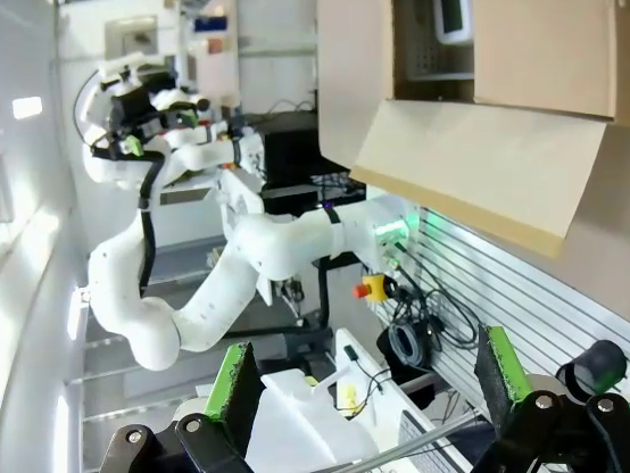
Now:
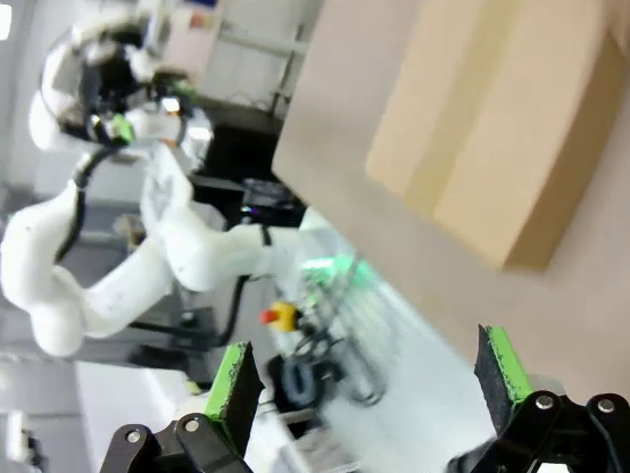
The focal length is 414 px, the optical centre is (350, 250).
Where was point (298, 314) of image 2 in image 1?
[388, 280]
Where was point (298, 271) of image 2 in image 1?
[373, 238]
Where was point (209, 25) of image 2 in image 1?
[227, 47]
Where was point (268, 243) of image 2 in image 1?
[337, 220]
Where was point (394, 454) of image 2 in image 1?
hidden
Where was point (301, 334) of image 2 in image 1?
[396, 299]
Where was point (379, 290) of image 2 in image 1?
[454, 232]
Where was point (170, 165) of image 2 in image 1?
[236, 186]
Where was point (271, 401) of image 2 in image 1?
[386, 370]
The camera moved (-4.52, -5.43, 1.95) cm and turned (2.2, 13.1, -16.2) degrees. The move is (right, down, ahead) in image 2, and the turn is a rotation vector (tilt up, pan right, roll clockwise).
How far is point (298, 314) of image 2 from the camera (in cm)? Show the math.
Match in image 1: (388, 280)
Lens distortion: small
Corrected for the turn = (388, 280) rotated by (-2.2, -13.1, 16.2) degrees = (282, 292)
Shift in y = 292 - 314 = -22 px
Pixels from centre = 292 - 250 = 42 px
Depth = (focal length × move down - pixels from centre × move ahead) / shift = (414 × (-5.43) - 42 × 1.95) / (-22) = (-2248.02 - 81.9) / (-22) = -2329.92 / (-22) = 105.9 cm
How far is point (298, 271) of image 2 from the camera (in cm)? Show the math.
Match in image 1: (373, 238)
Lens distortion: small
Corrected for the turn = (373, 238) rotated by (-2.2, -13.1, 16.2) degrees = (279, 247)
Shift in y = 247 - 271 = -24 px
Pixels from centre = 247 - 250 = -3 px
Depth = (focal length × move down - pixels from centre × move ahead) / shift = (414 × (-5.43) - (-3) × 1.95) / (-24) = (-2248.02 - (-5.85)) / (-24) = -2242.17 / (-24) = 93.4 cm
